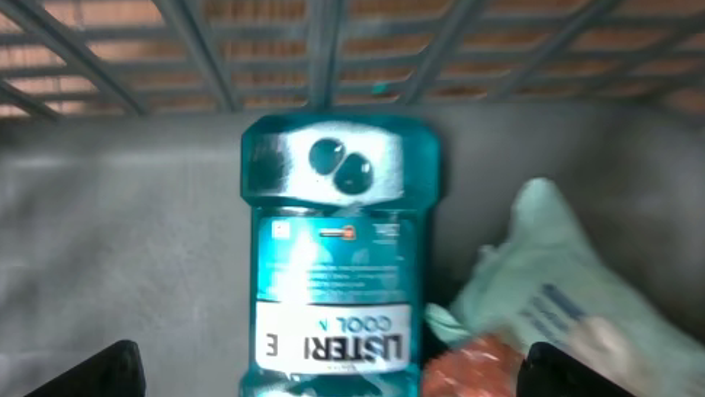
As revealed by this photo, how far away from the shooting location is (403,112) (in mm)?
207

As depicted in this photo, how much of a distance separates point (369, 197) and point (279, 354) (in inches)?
2.62

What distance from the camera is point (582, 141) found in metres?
0.22

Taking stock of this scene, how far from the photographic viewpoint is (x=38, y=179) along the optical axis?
198 millimetres

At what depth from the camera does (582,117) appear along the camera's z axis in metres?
0.22

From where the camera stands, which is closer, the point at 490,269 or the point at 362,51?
the point at 362,51

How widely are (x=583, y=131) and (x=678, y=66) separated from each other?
48 millimetres

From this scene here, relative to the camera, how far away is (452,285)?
211mm

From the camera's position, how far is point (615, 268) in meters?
0.22

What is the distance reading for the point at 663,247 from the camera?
22.5cm

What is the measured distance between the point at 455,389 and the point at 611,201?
0.382 feet

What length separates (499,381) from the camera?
0.562 ft

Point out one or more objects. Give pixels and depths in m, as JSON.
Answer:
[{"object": "basket", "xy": [48, 233], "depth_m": 0.198}, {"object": "Listerine bottle", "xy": [336, 275], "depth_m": 0.173}]

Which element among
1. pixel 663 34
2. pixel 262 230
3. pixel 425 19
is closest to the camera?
pixel 425 19

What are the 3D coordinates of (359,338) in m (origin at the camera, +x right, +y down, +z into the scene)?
(0.002, 0.051, 0.172)

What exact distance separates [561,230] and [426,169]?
0.205ft

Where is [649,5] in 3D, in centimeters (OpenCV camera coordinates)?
(7.8, -5.1, 12.9)

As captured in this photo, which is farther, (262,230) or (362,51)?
(262,230)
